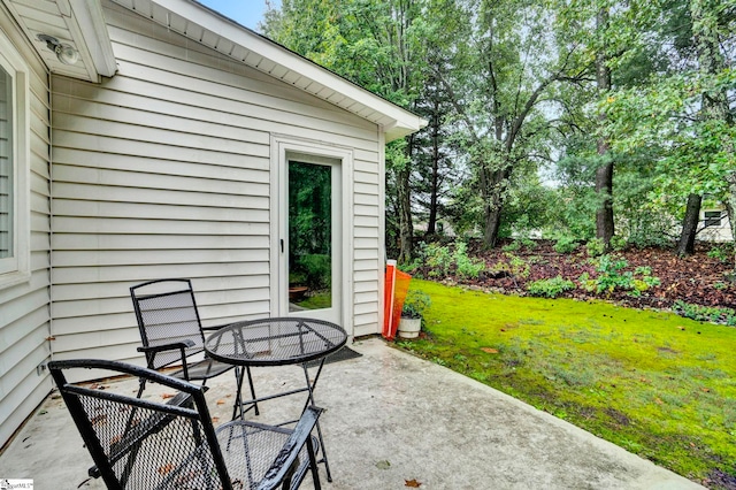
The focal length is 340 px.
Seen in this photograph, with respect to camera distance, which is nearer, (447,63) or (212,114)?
(212,114)

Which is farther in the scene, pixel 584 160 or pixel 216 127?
pixel 584 160

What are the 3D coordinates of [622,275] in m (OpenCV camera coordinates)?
(4.86, 0.58, 6.54)

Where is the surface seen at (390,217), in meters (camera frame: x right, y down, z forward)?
(0.75, -0.90, 11.43)

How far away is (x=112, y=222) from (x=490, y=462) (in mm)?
3211

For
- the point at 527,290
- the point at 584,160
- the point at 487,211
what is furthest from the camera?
the point at 487,211

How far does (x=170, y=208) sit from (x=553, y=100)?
1096 cm

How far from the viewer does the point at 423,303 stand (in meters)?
4.82

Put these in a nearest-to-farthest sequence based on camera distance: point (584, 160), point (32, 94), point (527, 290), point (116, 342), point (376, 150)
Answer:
1. point (32, 94)
2. point (116, 342)
3. point (376, 150)
4. point (527, 290)
5. point (584, 160)

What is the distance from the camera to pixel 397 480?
5.57 feet

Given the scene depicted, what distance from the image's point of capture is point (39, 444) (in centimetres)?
197

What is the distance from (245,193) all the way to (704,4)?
24.2ft

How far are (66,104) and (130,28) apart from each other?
32.1 inches

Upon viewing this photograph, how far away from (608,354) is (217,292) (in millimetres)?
4104

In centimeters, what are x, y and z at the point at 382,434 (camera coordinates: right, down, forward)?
(9, 116, 209)

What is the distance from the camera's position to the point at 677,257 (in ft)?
23.7

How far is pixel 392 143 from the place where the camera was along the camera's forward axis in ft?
29.0

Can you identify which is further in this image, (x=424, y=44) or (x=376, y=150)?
(x=424, y=44)

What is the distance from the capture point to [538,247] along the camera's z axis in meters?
9.79

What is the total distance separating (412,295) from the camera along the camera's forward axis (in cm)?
540

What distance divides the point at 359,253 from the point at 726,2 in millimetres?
6241

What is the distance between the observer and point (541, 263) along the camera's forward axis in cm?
833

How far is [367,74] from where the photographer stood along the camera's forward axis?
9398 mm
